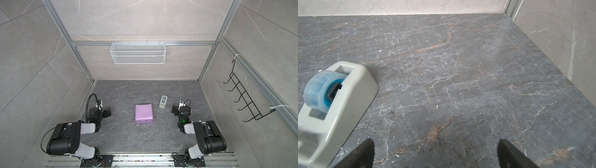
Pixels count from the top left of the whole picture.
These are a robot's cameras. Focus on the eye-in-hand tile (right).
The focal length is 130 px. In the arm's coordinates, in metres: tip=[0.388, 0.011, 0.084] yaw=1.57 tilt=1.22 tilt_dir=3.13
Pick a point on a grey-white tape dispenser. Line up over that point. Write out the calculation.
Grey-white tape dispenser: at (329, 114)
Where the gripper would land: (433, 164)
Offset right in the picture ≈ -0.122 m
Offset up in the picture ≈ 0.040 m
Picture right, in the arm's axes = (cos(yaw), sin(yaw)) = (cos(1.57), sin(1.57)) = (0.001, 1.000)
Picture up, in the arm's axes = (-sin(yaw), cos(yaw)) = (-1.000, 0.001)
Move = offset right · picture right + offset up · picture up = -0.122 · (0.001, 1.000) + 0.040 · (-1.000, 0.001) = (-0.040, -0.122) m
Goal = tip + move = (0.388, 0.011) + (-0.040, -0.122) = (0.348, -0.111) m
Length of the move = √((-0.040)² + (-0.122)²) = 0.128 m
Lined up already (within 0.02 m)? 0.128 ≥ 0.02, so no
